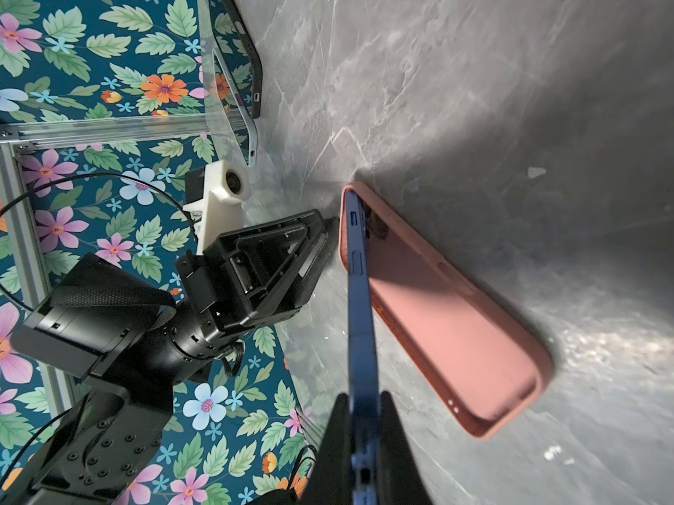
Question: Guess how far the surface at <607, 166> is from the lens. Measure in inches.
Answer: Looks like 3.0 inches.

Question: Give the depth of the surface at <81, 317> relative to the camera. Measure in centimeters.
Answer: 21.9 centimeters or so.

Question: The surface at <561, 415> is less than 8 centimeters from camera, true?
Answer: no

